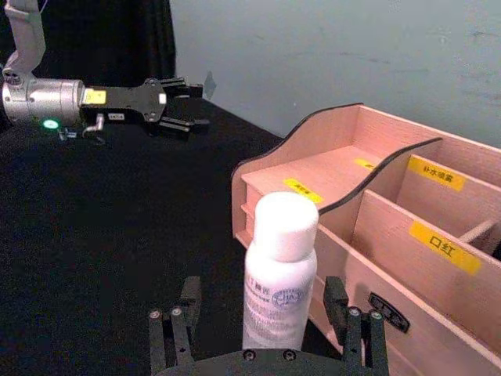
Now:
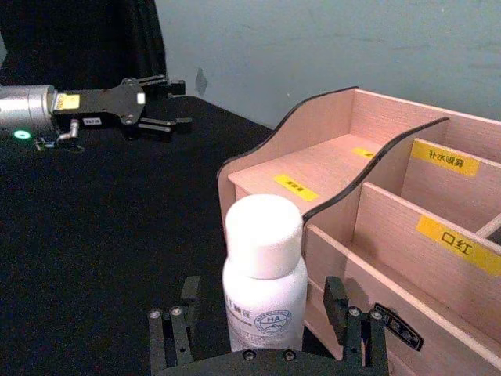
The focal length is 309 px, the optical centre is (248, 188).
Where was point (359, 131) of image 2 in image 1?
[361, 144]
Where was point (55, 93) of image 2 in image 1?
[83, 88]
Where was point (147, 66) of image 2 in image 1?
[158, 66]
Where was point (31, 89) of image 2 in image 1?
[63, 83]
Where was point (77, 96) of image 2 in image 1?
[104, 92]
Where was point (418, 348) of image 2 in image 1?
[405, 331]
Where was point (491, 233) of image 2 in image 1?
[472, 239]
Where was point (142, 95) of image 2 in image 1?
[164, 95]
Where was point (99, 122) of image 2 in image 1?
[123, 118]
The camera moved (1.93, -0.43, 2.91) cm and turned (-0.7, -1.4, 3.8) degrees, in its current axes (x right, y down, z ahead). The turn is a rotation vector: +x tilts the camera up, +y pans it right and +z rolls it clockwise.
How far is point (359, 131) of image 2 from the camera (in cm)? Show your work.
Same point in image 1: (361, 144)
Lens distortion: small
With the camera's turn undone = (361, 144) rotated by (0.7, 1.4, -3.8) degrees = (367, 132)
Disparity in x = 367 − 359 = 8 px, too small to triangulate
Depth by eye ≈ 36.3 cm
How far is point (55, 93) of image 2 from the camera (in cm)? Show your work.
Same point in image 1: (83, 88)
Lens distortion: small
With the camera's turn undone = (83, 88) rotated by (0.7, 1.4, -3.8) degrees = (86, 96)
Disparity in x = 86 − 55 = 31 px
Pixels from centre = 86 − 248 = -162 px
Depth = (focal length × move right − pixels from centre × move ahead) ÷ disparity = (309 × 1.93 − (-162) × 2.91) ÷ 31 = (596.37 − (-471.42)) ÷ 31 = 1067.79 ÷ 31 = 34.4 cm
